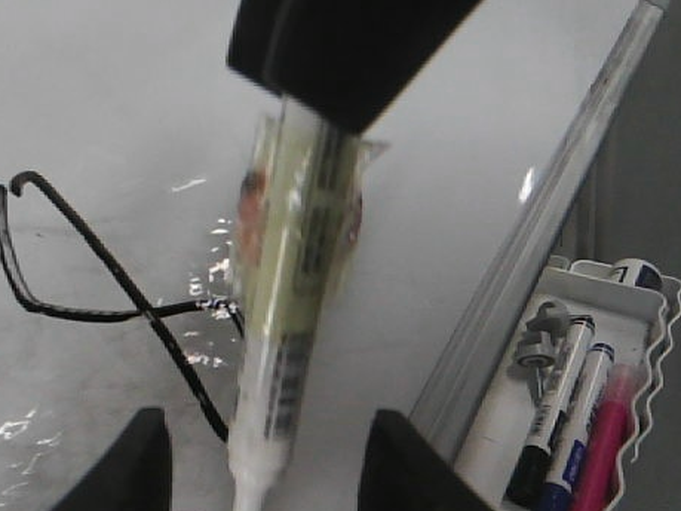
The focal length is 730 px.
The white pen tray @ column 643, row 372: still ahead of the fingertips after they advance 20 centimeters in the direction they face? -> yes
Work out how far left or right the white pen tray @ column 643, row 372 is from the claw. (Unit: cm) Leave out the unit. Positive means right. -> +23.4
